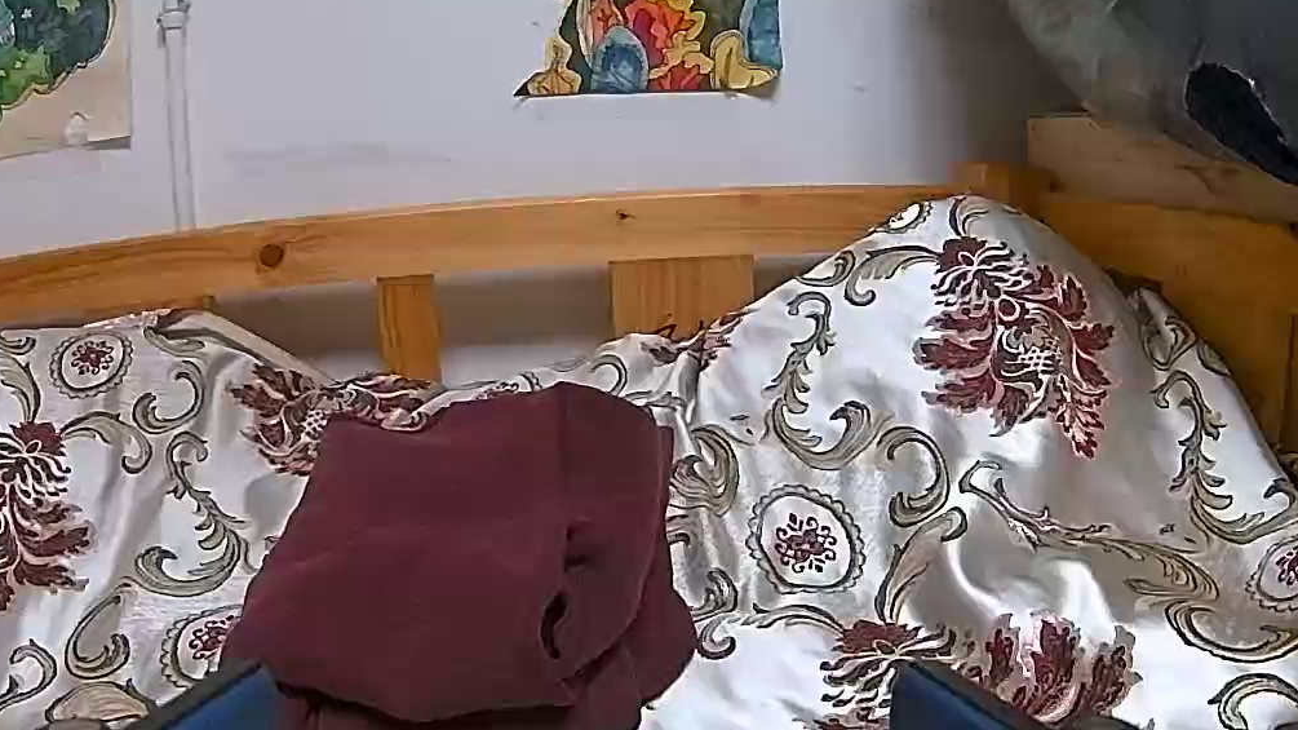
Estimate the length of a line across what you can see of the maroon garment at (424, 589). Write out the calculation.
Physical size ≈ 20.6 cm
Edge pixels: (239, 617), (667, 553)
Size in pixels = sqrt((667 - 239)^2 + (617 - 553)^2) = 433 px
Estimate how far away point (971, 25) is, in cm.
80.5
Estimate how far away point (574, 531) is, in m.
0.449
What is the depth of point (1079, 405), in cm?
53.9
